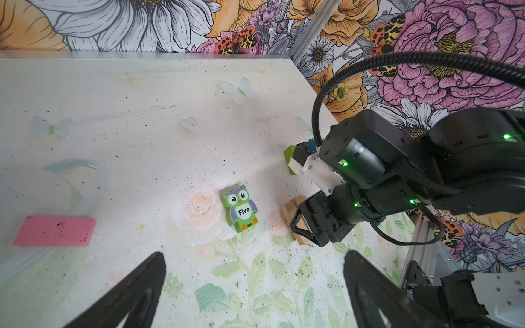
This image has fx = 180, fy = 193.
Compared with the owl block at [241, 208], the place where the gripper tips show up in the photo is lower.
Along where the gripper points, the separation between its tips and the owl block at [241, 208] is 192 mm.
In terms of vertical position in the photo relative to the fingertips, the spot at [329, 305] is further down.
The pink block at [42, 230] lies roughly 267 mm from the fingertips.
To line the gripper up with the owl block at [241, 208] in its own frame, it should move 23 mm left and 133 mm down.
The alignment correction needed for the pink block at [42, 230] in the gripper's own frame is 239 mm left and 75 mm down.
